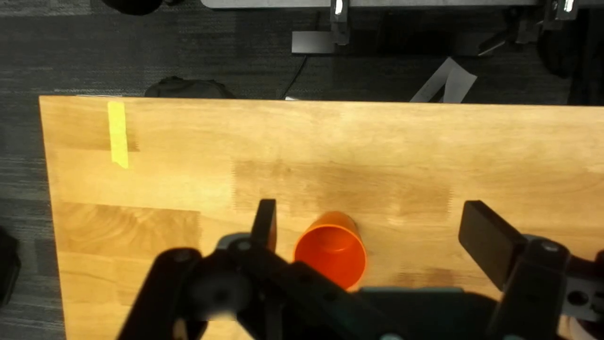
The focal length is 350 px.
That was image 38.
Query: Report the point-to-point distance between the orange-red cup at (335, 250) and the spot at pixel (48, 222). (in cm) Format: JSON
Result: {"estimate_cm": 147.5}
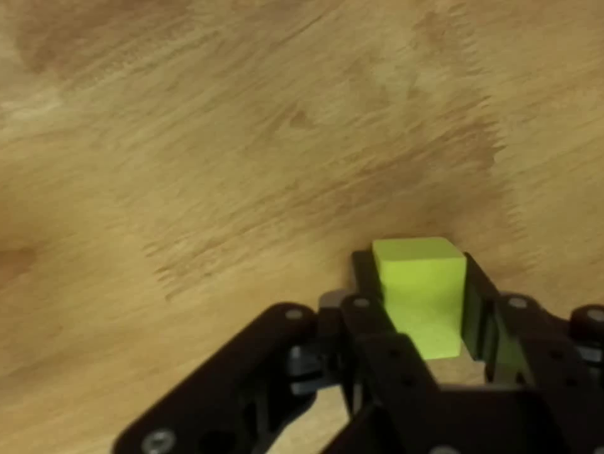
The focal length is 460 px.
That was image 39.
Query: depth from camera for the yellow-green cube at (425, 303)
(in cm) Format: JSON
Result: {"estimate_cm": 14.7}
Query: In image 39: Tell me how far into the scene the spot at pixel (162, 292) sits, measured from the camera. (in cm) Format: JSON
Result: {"estimate_cm": 17.1}
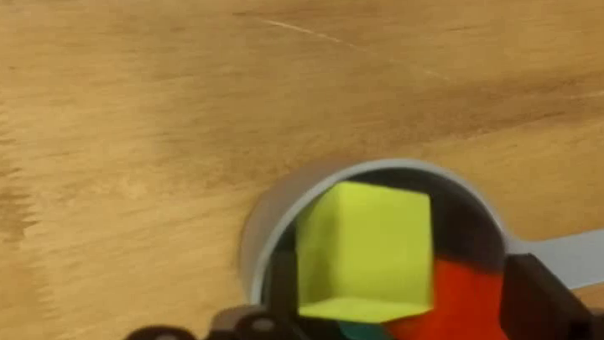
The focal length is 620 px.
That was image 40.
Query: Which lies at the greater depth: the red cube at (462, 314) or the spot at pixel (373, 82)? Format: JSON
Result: {"estimate": "spot at pixel (373, 82)"}
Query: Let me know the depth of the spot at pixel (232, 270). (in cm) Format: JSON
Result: {"estimate_cm": 23.5}
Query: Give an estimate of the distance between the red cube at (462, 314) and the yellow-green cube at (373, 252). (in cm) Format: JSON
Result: {"estimate_cm": 3.3}
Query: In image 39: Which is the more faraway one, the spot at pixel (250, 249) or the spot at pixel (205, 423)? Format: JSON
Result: {"estimate": "spot at pixel (250, 249)"}
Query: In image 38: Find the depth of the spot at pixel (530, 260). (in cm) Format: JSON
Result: {"estimate_cm": 10.2}
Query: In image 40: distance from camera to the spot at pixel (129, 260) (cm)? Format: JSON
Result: {"estimate_cm": 22.4}
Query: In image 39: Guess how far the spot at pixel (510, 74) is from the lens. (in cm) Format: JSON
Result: {"estimate_cm": 16.1}
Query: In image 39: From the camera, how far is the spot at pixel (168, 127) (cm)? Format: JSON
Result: {"estimate_cm": 15.9}
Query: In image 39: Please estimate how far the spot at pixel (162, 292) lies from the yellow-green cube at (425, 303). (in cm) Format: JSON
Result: {"estimate_cm": 9.4}
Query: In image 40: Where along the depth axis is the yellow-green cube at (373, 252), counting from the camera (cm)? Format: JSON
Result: {"estimate_cm": 17.0}
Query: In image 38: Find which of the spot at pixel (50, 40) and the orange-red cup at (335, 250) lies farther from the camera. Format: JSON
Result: {"estimate": "spot at pixel (50, 40)"}
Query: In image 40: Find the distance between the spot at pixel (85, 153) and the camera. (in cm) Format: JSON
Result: {"estimate_cm": 21.5}
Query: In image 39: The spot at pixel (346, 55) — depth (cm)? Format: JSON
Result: {"estimate_cm": 15.7}
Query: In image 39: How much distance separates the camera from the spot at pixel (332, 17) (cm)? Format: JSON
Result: {"estimate_cm": 15.4}
